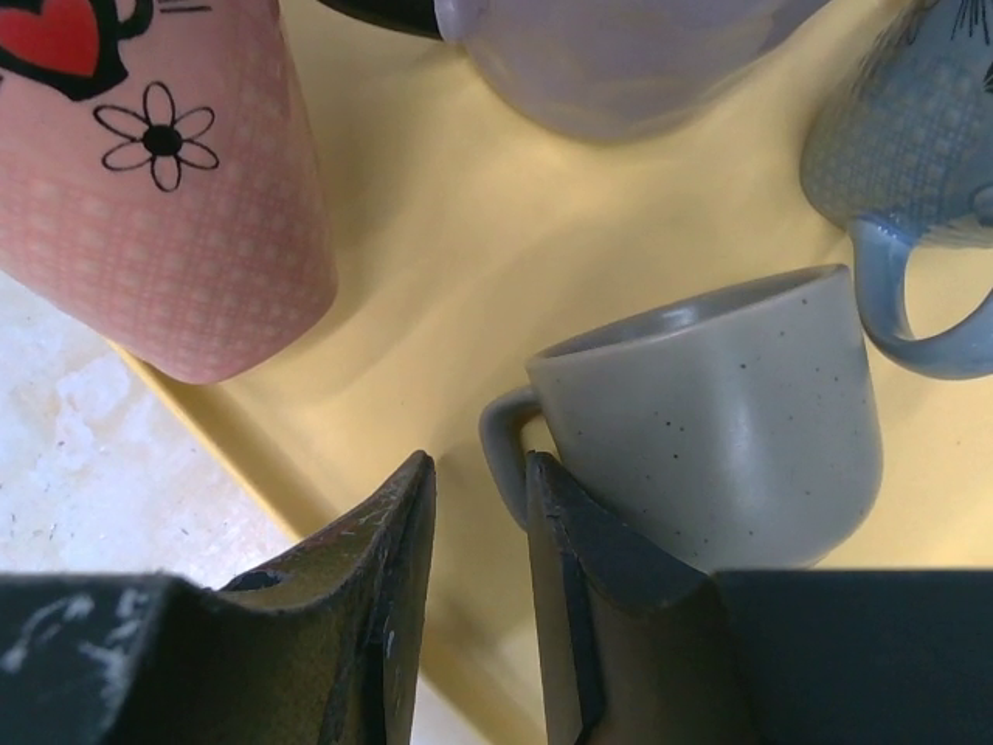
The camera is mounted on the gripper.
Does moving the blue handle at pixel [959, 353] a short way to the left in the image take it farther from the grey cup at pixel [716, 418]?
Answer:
no
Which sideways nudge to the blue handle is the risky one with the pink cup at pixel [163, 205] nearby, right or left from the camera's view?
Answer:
left
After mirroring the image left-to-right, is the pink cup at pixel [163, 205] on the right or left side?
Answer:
right
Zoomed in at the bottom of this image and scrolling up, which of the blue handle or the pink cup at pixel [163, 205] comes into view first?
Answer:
the blue handle
